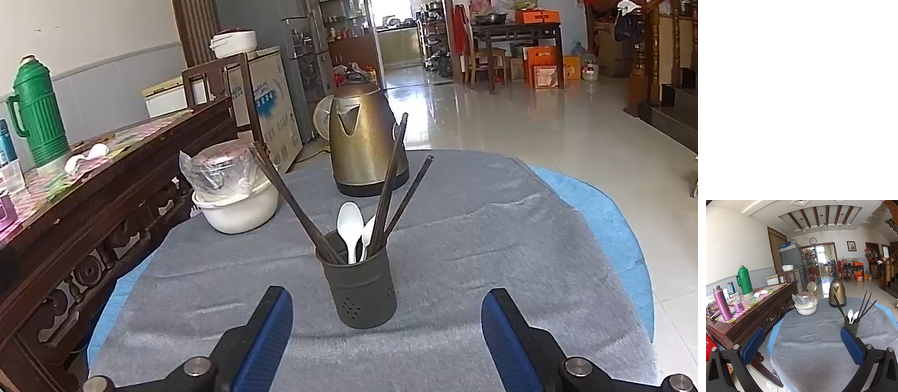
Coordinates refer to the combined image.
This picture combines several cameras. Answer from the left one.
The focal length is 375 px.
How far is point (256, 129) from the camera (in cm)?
167.9
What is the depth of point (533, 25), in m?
3.459
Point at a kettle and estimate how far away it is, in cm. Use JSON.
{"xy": [362, 144], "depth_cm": 68.2}
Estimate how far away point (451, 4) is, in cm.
401.1
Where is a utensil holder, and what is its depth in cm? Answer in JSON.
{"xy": [360, 292], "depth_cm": 39.0}
